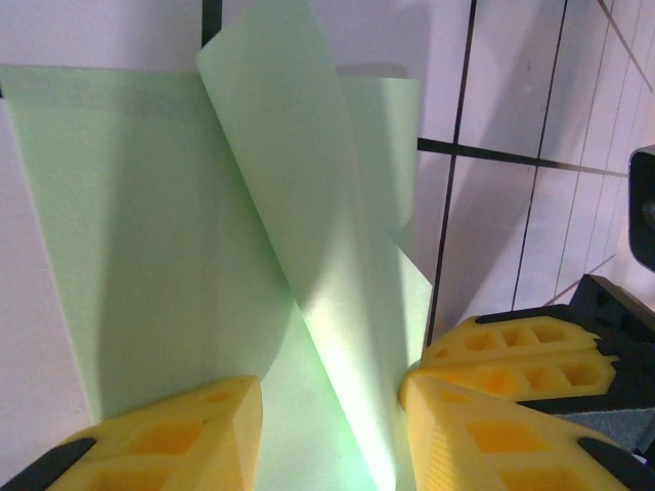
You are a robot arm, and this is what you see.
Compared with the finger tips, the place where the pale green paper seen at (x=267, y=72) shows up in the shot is higher.
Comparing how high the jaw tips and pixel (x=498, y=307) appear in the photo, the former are lower.
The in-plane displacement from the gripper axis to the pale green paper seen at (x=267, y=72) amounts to 1.2cm to the left and 6.9cm up.
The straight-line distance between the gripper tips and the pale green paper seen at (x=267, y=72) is 7.0cm.
